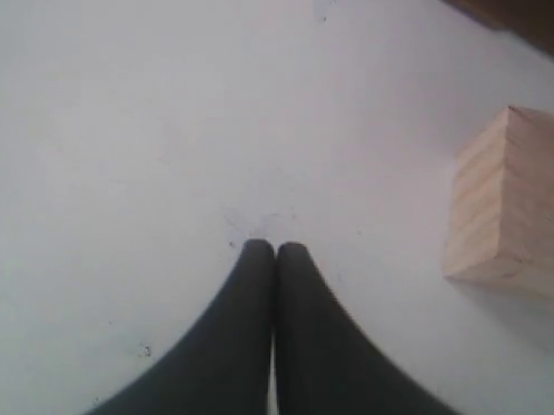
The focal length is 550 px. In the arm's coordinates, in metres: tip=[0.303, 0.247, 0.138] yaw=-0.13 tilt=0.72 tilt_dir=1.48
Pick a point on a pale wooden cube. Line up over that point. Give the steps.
Pale wooden cube: at (544, 207)
Where the gripper would land: (276, 318)
Gap right in the image ~ 0.098 m
Gap up in the image ~ 0.036 m
Image right, in the arm's axes = (cos(yaw), sin(yaw)) = (cos(-0.13), sin(-0.13)) = (0.992, -0.130)
Image up, in the arm's axes = (-sin(yaw), cos(yaw)) = (0.130, 0.992)
Move = gap right * image right + gap up * image up = 0.098 * (0.992, -0.130) + 0.036 * (0.130, 0.992) = (0.102, 0.023) m
Target = tip + move = (0.303, 0.247) + (0.102, 0.023) = (0.405, 0.270) m
Length of the move = sqrt(0.102**2 + 0.023**2) = 0.105 m
Already lined up (within 0.02 m)? 0.105 >= 0.02, so no
